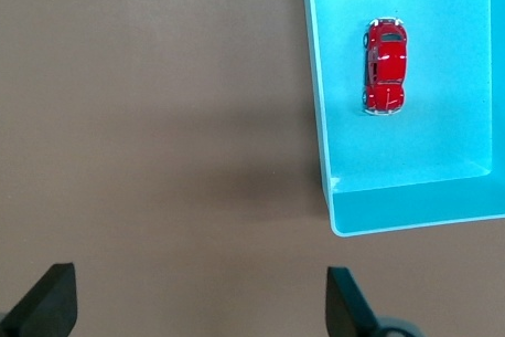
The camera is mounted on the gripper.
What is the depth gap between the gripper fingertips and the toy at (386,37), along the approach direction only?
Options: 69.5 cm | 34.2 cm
34.2 cm

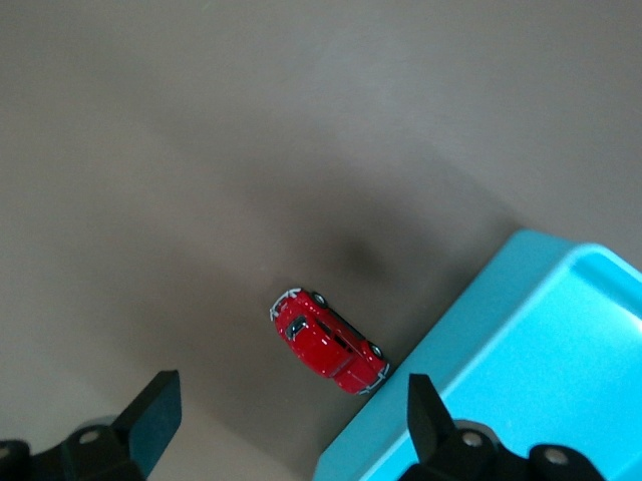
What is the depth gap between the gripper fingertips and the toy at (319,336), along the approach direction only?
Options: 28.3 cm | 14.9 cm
14.9 cm

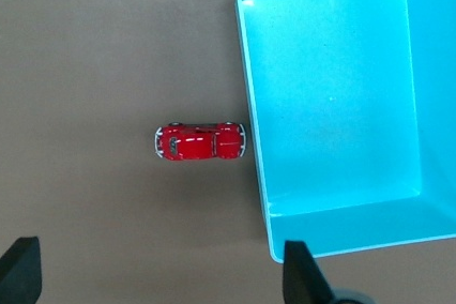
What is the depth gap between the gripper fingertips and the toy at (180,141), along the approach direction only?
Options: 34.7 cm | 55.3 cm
34.7 cm

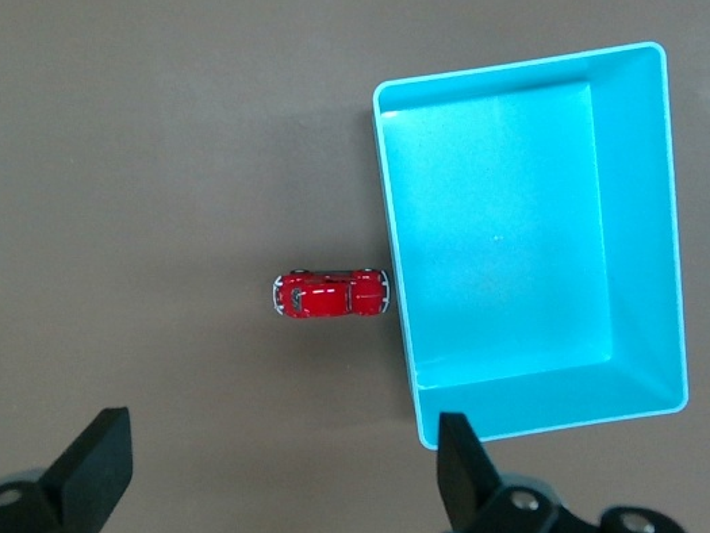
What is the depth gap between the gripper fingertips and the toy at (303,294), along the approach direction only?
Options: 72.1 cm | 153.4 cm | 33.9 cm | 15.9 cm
33.9 cm

